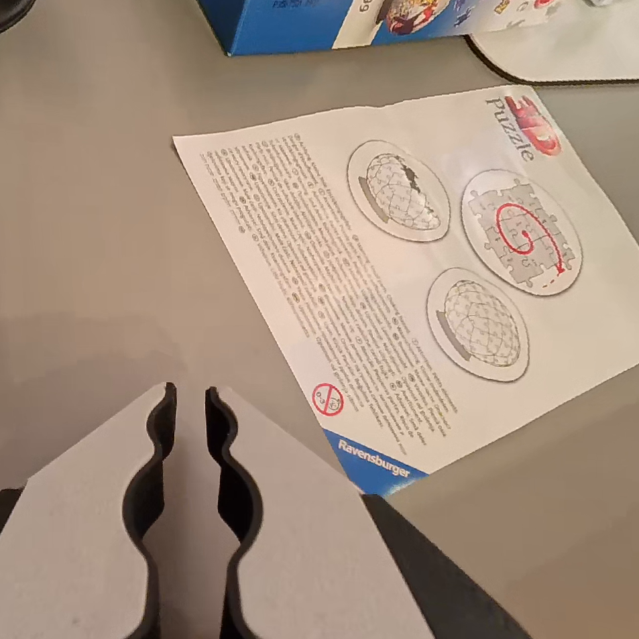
camera range to pixel (362, 504) (cm): 9.2
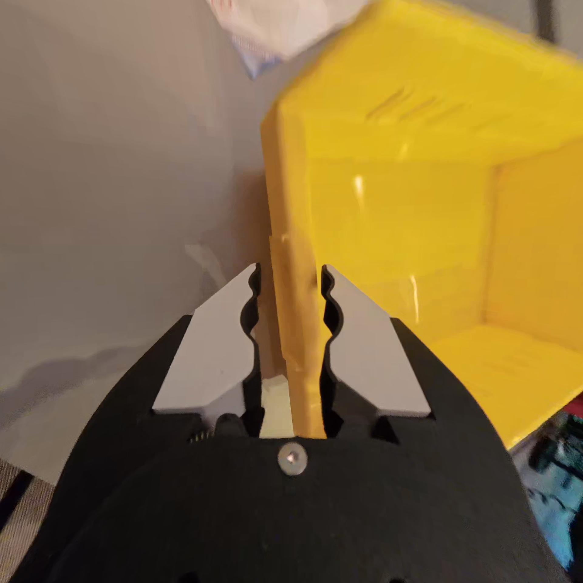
camera range to pixel (563, 486) (cm): 283.5
